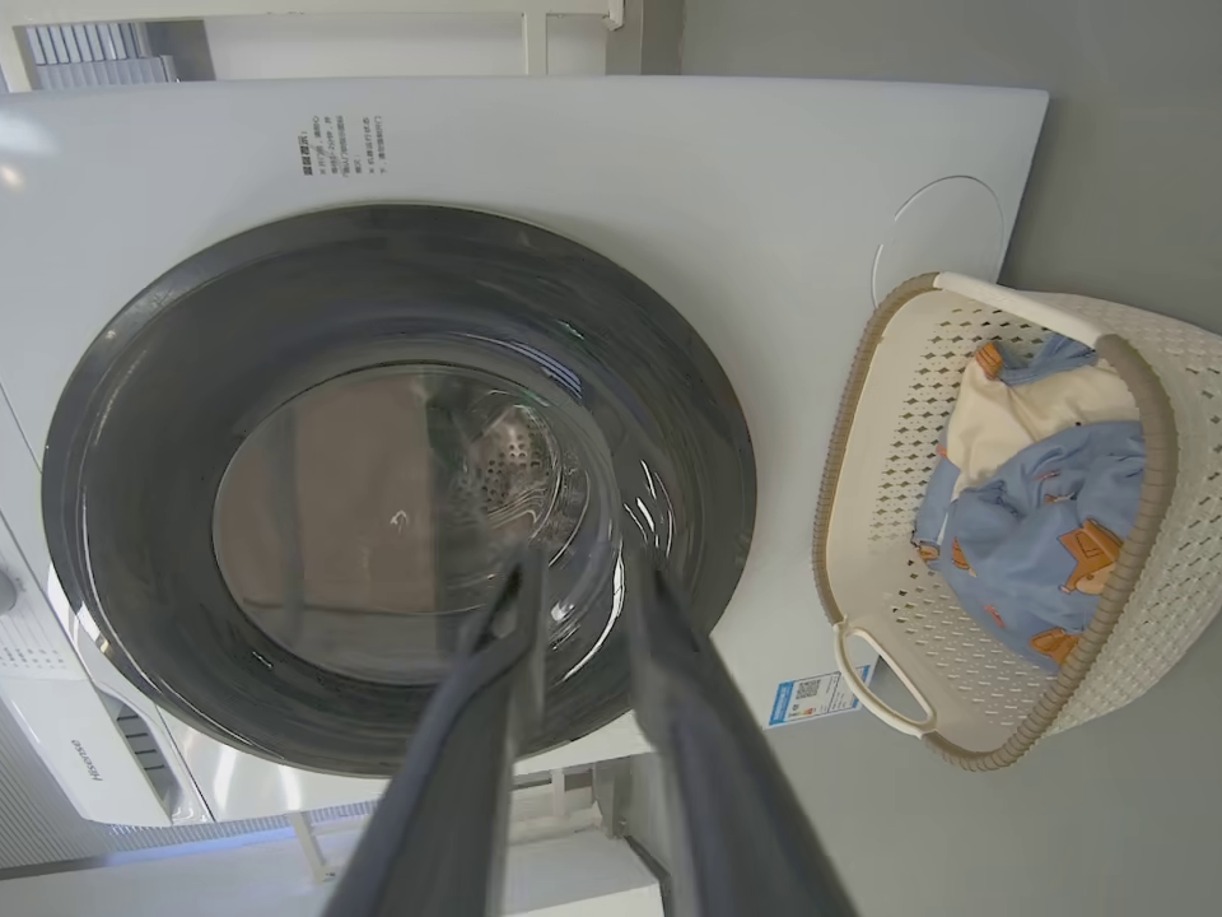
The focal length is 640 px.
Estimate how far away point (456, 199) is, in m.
0.363
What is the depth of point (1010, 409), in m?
0.422
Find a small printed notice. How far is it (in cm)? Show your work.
Pixel: (340, 142)
Edge pixels: (298, 145), (387, 145)
Size in the image = 387 - 298 = 89 px
True size ≈ 4.6 cm
Distance = focal length * true size / size in the image = 640 * 4.6 / 89 = 33.1 cm
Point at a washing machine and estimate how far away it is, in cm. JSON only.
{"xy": [260, 345], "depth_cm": 35.3}
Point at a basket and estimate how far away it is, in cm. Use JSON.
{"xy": [1216, 396], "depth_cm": 28.1}
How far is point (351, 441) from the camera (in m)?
0.456
